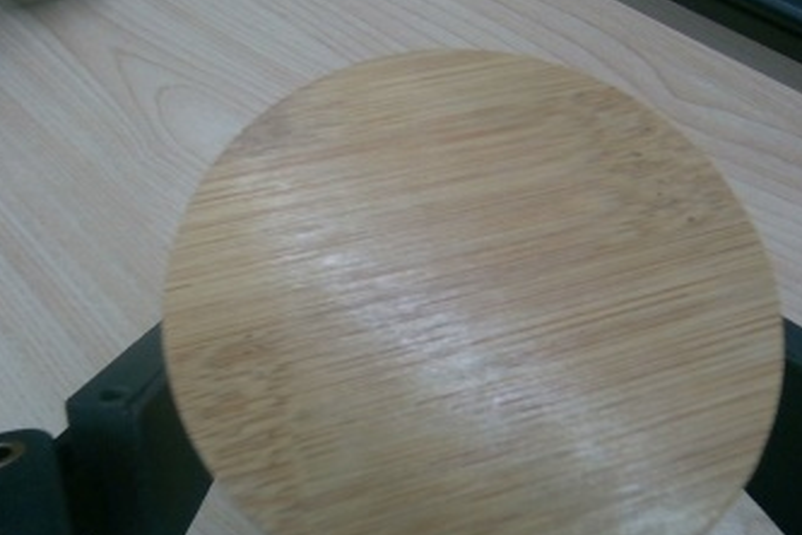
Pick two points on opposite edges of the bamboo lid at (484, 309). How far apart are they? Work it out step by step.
Physical size ~ 6.2 cm
Endpoints: (164, 309), (779, 309)
Apparent size = 779 - 164 = 615 px
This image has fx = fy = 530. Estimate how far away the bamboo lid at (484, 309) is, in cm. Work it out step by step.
Depth = focal length * physical size / apparent size = 530 * 6.2 / 615 = 5.3 cm
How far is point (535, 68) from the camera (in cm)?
6.8
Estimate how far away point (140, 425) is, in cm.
6.6
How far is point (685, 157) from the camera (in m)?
0.06
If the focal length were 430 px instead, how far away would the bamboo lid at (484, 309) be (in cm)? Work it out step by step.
Depth = focal length * physical size / apparent size = 430 * 6.2 / 615 = 4.3 cm
